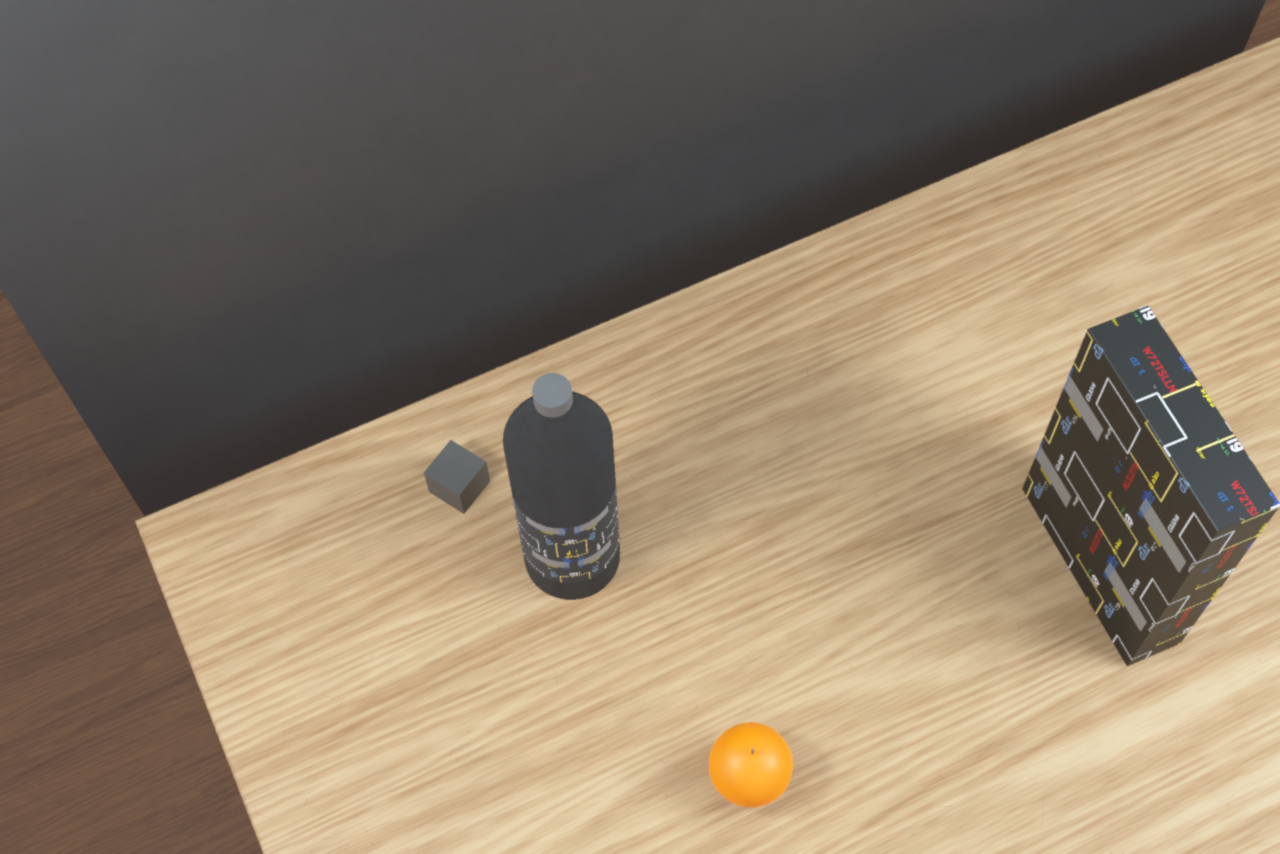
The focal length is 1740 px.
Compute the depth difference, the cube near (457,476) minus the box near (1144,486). about 0.22 m
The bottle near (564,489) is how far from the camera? about 1.37 m
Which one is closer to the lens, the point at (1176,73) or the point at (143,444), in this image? the point at (143,444)
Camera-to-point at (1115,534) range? about 1.46 m
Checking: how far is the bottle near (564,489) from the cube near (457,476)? about 0.24 m
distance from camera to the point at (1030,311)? about 1.71 m
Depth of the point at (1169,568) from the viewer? about 1.38 m
